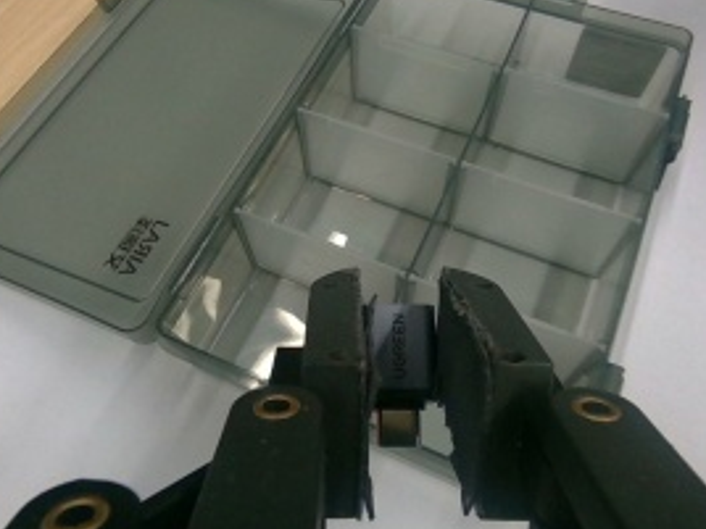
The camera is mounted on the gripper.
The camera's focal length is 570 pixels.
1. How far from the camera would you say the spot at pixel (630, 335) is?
215 mm
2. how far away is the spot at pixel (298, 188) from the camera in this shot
247 mm
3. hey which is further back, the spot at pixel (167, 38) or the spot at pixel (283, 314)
the spot at pixel (167, 38)
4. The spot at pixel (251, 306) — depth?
222 mm
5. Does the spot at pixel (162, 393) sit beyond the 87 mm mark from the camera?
yep
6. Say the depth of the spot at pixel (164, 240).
217 mm
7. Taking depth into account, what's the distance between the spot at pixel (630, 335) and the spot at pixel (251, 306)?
145 mm
